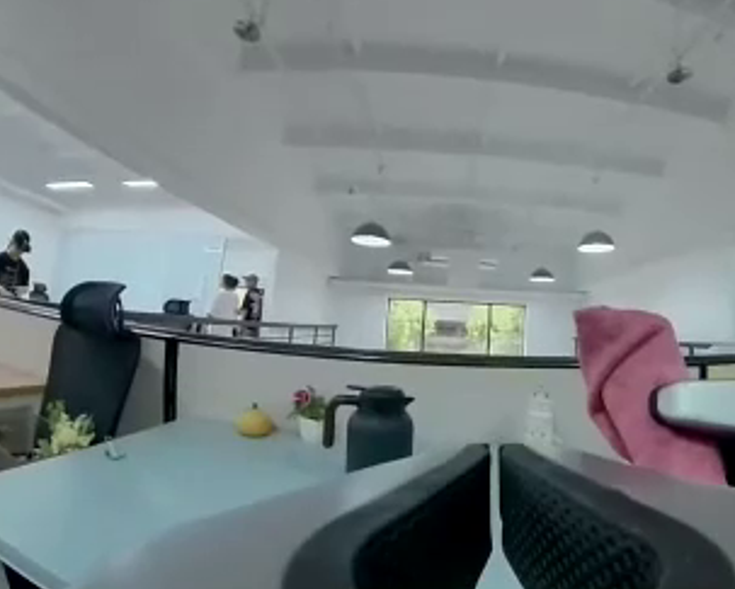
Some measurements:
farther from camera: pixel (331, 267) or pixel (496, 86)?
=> Pixel (331, 267), it's more distant.
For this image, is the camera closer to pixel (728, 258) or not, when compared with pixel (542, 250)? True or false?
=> True.
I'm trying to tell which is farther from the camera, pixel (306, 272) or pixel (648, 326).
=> It would be pixel (306, 272).
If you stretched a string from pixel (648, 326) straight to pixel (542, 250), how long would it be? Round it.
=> Somewhere around 6.7 metres.
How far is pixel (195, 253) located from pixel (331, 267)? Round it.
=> About 2.5 metres.
